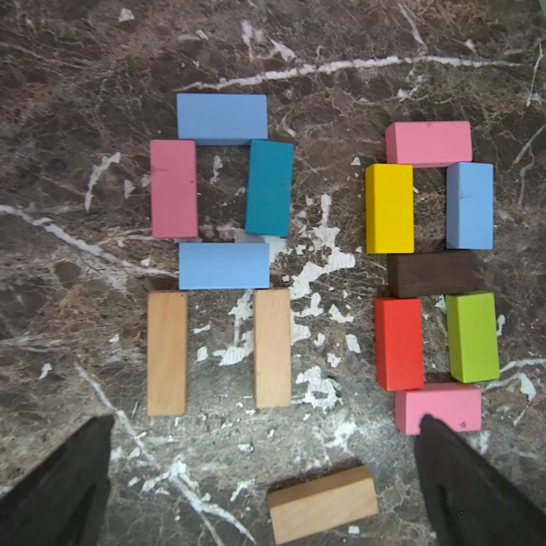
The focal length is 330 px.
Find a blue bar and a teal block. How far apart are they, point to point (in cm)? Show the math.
Blue bar: pixel (214, 265), depth ≈ 22.1 cm
Teal block: pixel (270, 155), depth ≈ 22.8 cm
Difference across the image ≈ 7.9 cm
Depth difference = 22.8 - 22.1 = 0.7 cm
Total distance = √(difference across the image² + depth difference²) = √(7.9² + 0.7²) = 7.9 cm
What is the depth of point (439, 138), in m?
0.244
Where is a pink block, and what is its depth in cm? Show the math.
Location: (421, 143)
Edges: (386, 145), (471, 143)
Apparent size = √((471 - 386)² + (145 - 143)²) = 85 px
True size ≈ 6.4 cm
Distance from the camera = focal length × true size / apparent size = 330 × 6.4 / 85 = 24.8 cm
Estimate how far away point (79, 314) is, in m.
0.221
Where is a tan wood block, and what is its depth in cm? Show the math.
Location: (164, 302)
Edges: (147, 353), (186, 353)
Apparent size = 186 - 147 = 39 px
True size ≈ 2.5 cm
Distance from the camera = focal length × true size / apparent size = 330 × 2.5 / 39 = 21.2 cm
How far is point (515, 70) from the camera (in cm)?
27.0
